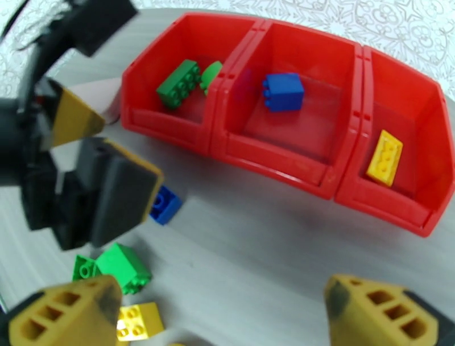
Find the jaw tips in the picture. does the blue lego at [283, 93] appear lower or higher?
Higher.

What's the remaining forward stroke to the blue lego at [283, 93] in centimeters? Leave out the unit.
19.6

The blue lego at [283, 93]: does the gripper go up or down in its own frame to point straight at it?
up

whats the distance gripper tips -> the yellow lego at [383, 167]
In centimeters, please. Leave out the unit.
21.1

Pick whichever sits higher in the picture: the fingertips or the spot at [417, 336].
The fingertips.

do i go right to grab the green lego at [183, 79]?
No.

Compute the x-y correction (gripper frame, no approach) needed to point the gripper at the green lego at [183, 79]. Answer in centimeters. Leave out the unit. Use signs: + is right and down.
-5.4, -6.2

